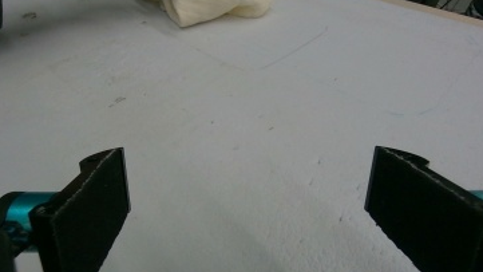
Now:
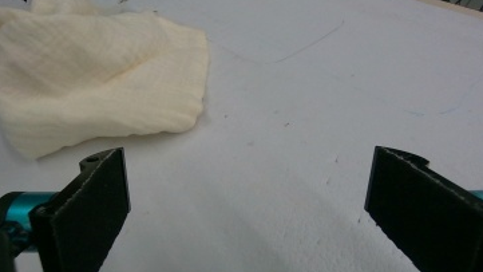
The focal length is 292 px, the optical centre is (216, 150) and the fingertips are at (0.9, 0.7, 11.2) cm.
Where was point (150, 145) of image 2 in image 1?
[139, 151]
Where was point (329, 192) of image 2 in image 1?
[312, 192]
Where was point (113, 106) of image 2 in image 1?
[102, 113]
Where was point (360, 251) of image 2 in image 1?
[341, 248]
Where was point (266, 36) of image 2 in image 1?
[252, 44]
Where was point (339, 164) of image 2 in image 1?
[321, 165]
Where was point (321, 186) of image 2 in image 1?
[304, 187]
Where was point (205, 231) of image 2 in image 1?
[191, 232]
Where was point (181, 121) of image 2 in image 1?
[168, 127]
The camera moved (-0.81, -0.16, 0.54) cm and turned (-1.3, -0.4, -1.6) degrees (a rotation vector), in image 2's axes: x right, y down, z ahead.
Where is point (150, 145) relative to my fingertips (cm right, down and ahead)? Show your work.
Match in image 1: (139, 151)
Lens distortion: small
Without the rotation = (139, 151) rotated by (1.3, 0.4, 1.6) degrees = (141, 142)
Shift in x = 141 - 150 = -9 px, too small to triangulate
Depth ≈ 19.7 cm
Right of the camera = (x - centre x) · depth / focal length = (150 - 216) · 19.7 / 292 = -4.5 cm
Down from the camera = (y - centre y) · depth / focal length = (145 - 150) · 19.7 / 292 = -0.3 cm
From the fingertips = (right, down, depth) - fingertips = (-4.5, -0.3, 19.7) - (0.9, 0.7, 11.2) = (-5.4, -1.0, 8.5) cm
Would the fingertips close on that exact spot? no
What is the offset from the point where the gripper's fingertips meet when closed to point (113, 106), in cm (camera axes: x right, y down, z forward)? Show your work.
Match in image 1: (102, 113)
Lens distortion: small
Without the rotation = (102, 113) rotated by (1.3, 0.4, 1.6) degrees = (105, 103)
Shift in x = 105 - 113 = -8 px, too small to triangulate
Depth ≈ 18.9 cm
Right of the camera = (x - centre x) · depth / focal length = (113 - 216) · 18.9 / 292 = -6.7 cm
Down from the camera = (y - centre y) · depth / focal length = (106 - 150) · 18.9 / 292 = -2.8 cm
From the fingertips = (right, down, depth) - fingertips = (-6.7, -2.8, 18.9) - (0.9, 0.7, 11.2) = (-7.6, -3.5, 7.7) cm
Would the fingertips close on that exact spot? no
